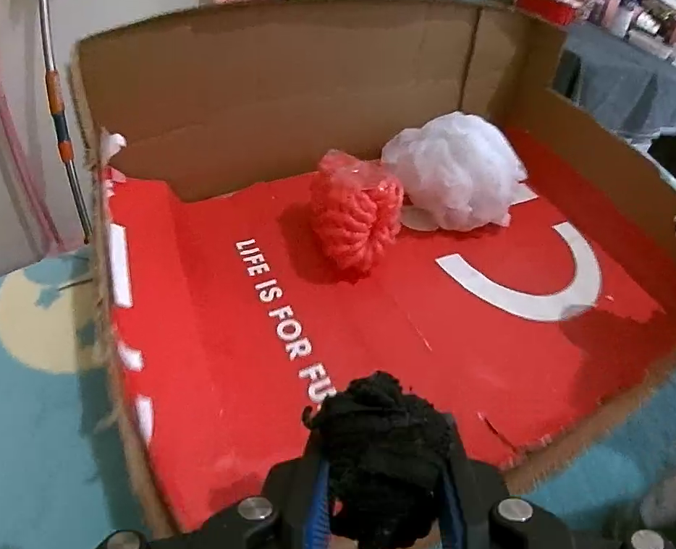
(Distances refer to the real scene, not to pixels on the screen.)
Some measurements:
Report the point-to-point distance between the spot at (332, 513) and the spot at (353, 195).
17.4 centimetres.
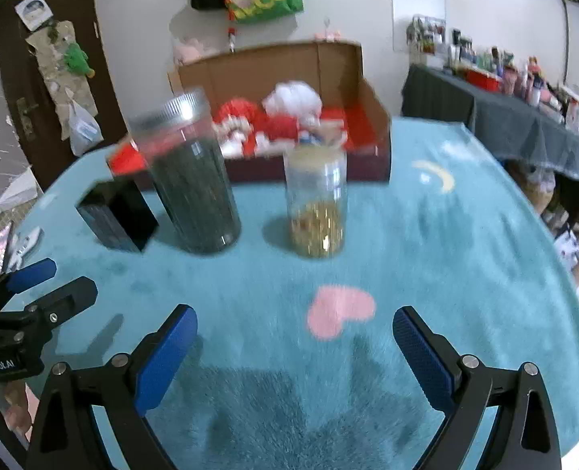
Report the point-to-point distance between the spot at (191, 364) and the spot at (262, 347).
5.0 centimetres.
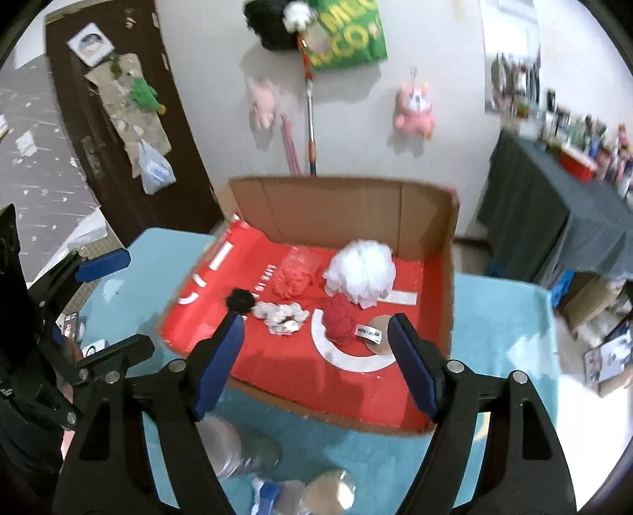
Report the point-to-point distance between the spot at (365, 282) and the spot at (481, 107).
105.8 centimetres.
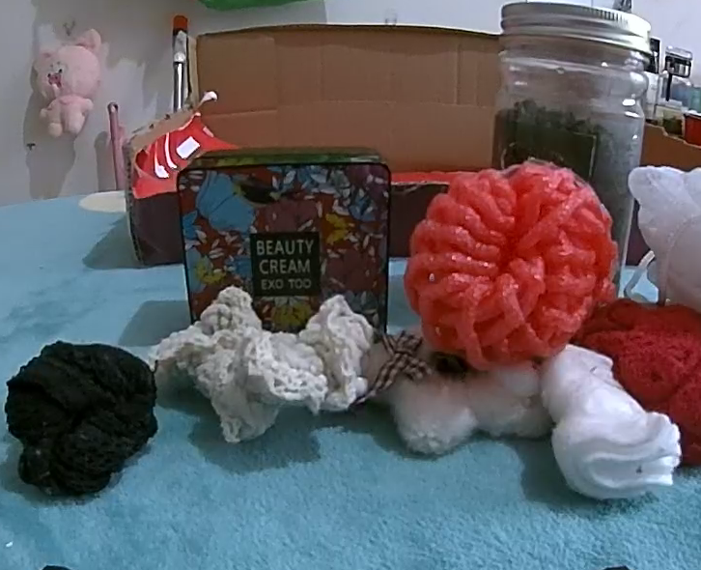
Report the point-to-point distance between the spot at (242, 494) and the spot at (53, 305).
16.6 centimetres.
